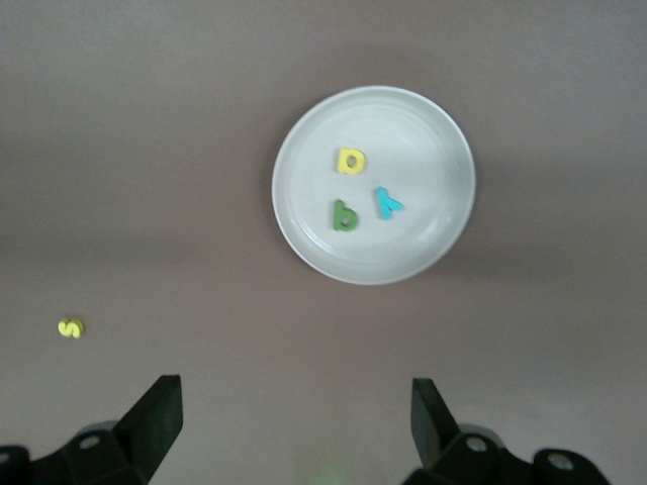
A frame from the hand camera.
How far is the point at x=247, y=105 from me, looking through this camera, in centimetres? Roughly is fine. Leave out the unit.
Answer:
38
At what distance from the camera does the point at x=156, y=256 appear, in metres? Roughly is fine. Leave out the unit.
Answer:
0.44
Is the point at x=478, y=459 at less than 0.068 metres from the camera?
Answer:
no
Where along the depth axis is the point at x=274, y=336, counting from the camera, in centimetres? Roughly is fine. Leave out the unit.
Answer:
48
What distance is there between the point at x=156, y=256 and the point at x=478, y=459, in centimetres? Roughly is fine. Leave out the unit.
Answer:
41
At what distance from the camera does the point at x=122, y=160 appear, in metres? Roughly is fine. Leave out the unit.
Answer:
0.40
